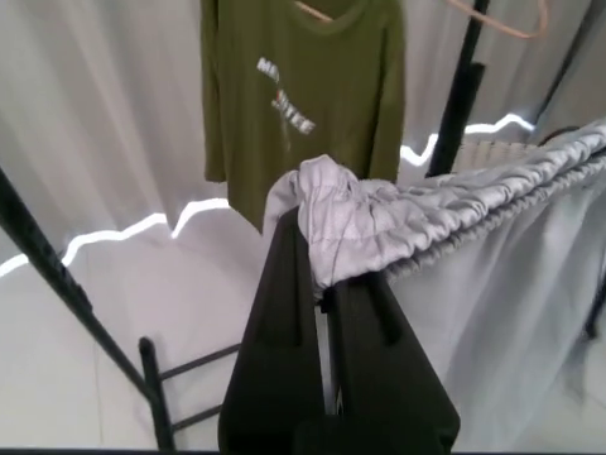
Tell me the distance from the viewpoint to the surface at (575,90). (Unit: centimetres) 156.3 cm or so.
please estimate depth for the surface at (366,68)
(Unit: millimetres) It's about 531 mm away.
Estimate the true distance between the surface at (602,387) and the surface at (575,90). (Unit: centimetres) That's roughly 105.6 cm.
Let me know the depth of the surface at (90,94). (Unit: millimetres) That's 1065 mm.
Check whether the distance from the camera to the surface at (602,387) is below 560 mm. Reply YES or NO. NO
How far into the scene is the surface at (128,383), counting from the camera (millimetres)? Roughly 1069 mm.
